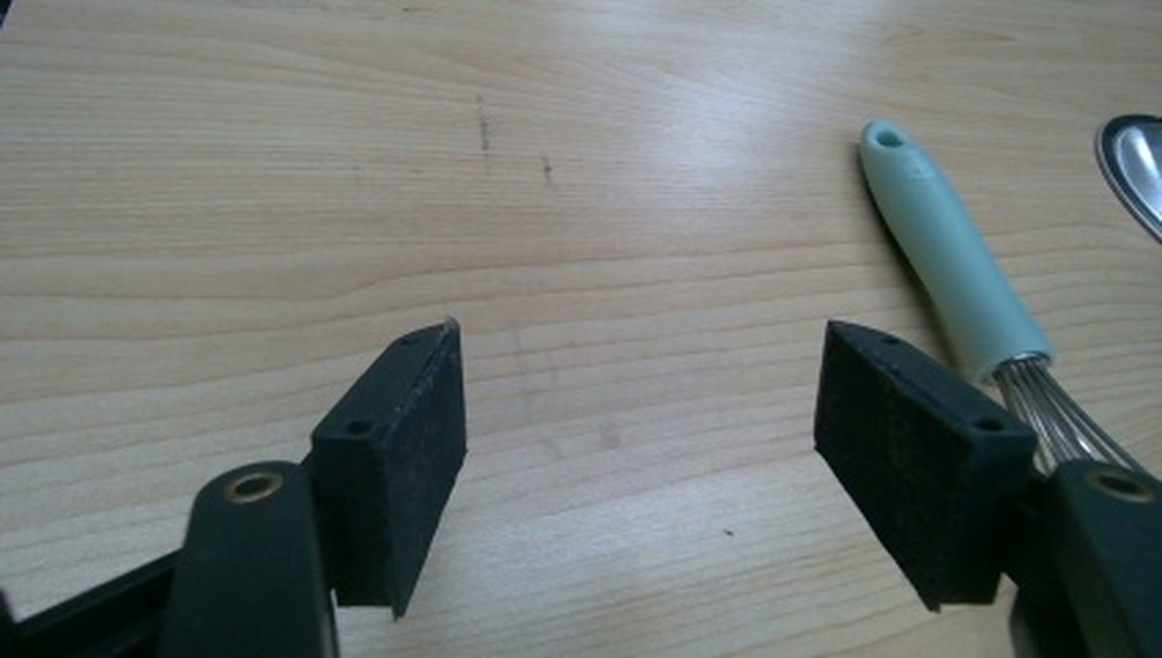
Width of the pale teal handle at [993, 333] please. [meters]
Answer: 0.023
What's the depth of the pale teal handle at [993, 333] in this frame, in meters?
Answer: 0.181
